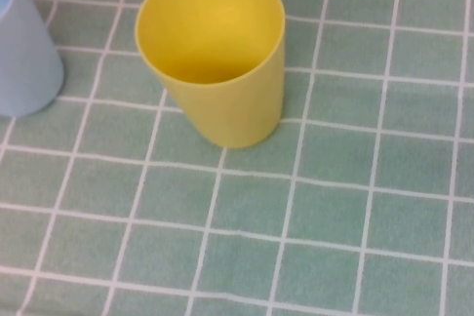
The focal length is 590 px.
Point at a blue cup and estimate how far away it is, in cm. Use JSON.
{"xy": [31, 64], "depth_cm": 35.5}
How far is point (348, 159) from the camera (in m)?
0.374
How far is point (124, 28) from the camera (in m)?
0.414
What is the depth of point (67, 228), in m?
0.367
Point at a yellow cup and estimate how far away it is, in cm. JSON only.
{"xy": [211, 43], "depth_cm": 36.8}
